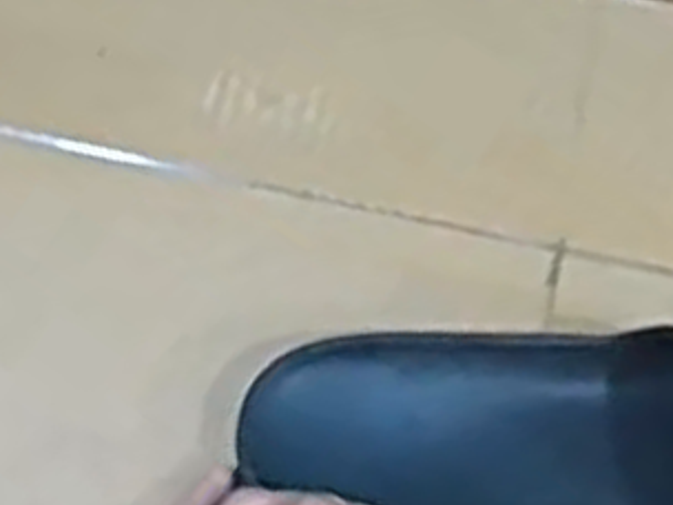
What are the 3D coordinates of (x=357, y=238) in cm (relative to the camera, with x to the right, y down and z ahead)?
(0.8, -0.6, 68.2)

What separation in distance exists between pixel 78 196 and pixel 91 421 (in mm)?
93

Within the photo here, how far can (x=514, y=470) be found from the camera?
61.5 centimetres

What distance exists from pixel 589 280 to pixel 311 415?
136mm

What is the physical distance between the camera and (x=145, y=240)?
67.0 centimetres

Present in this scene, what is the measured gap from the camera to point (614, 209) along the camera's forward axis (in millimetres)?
692

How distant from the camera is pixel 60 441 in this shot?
25.33 inches

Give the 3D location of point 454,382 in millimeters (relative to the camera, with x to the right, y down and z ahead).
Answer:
(43, 48, 631)

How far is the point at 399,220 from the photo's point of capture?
68.8 centimetres

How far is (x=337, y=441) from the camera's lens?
24.11 inches

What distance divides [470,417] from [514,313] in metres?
0.065

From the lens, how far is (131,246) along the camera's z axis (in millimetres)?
669

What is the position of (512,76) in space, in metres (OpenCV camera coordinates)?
(0.072, -0.073, 0.707)

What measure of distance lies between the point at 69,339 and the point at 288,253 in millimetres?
94

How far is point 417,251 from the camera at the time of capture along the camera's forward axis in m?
0.683

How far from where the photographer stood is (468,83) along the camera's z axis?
706mm
